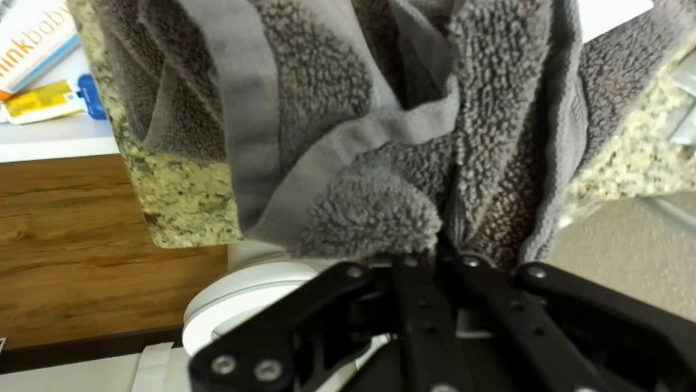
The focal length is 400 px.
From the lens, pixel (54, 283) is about 1.48 metres away.
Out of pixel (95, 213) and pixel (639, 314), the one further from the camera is pixel (95, 213).
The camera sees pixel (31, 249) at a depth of 1.39 metres.
